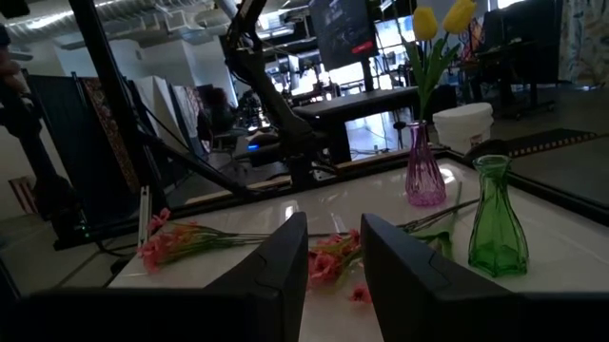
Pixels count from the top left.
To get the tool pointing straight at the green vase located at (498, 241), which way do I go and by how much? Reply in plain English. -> Translate 8.0 in to the right and 5.3 in down.
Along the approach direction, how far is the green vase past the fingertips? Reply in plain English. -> 7.8 in along the approach axis.
